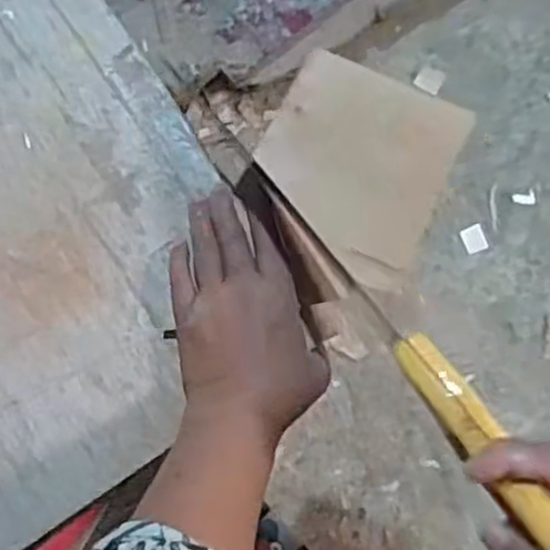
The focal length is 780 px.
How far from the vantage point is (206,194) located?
1.731 feet

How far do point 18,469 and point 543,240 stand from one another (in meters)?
0.968

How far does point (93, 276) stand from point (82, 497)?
146 millimetres

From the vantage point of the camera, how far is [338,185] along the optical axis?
0.537 metres

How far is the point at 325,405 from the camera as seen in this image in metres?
1.195

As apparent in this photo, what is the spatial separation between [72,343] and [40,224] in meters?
0.086

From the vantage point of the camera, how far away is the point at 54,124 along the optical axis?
542 mm

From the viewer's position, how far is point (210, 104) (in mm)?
1235

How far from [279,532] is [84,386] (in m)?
0.720

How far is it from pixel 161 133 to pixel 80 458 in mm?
228

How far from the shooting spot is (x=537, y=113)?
128.8 cm

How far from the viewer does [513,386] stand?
1.212 metres

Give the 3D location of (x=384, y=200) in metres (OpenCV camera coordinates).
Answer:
(0.071, -0.049, 0.535)

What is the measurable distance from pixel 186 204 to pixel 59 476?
0.199 m

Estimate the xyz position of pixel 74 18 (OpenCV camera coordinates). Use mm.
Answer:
(-144, -183, 555)

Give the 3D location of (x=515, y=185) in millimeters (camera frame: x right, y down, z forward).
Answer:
(367, -137, 1268)

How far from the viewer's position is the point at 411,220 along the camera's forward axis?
534 mm

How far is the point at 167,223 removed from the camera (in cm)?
53.3
